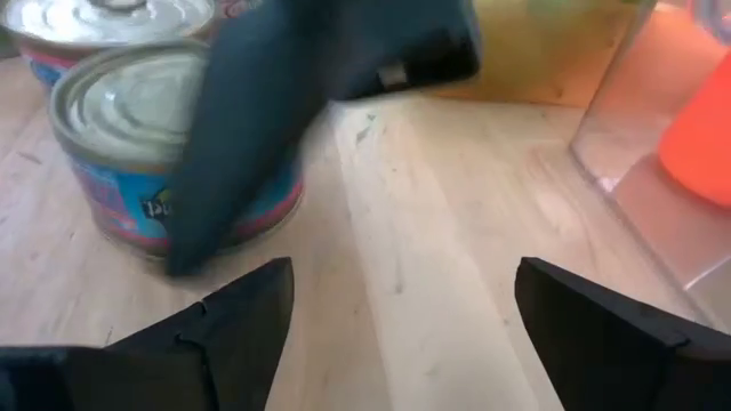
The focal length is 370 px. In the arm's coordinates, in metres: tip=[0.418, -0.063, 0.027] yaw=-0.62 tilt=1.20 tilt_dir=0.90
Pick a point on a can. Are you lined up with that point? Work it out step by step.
Can: pixel (103, 171)
Going straight down, the gripper lands at: (387, 318)
Gap right in the picture ≈ -0.087 m
Gap up in the picture ≈ 0.014 m
Picture right, in the arm's axes = (cos(yaw), sin(yaw)) = (cos(-0.62), sin(-0.62)) = (0.814, -0.581)
Picture up, in the arm's axes = (-sin(yaw), cos(yaw)) = (0.581, 0.814)
Move = gap right × picture right + gap up × picture up = -0.087 × (0.814, -0.581) + 0.014 × (0.581, 0.814) = (-0.063, 0.062) m
Goal = tip + move = (0.418, -0.063) + (-0.063, 0.062) = (0.355, -0.001) m
Distance to move = √((-0.063)² + 0.062²) = 0.088 m
Lined up (within 0.02 m)? 0.088 ≥ 0.02, so no
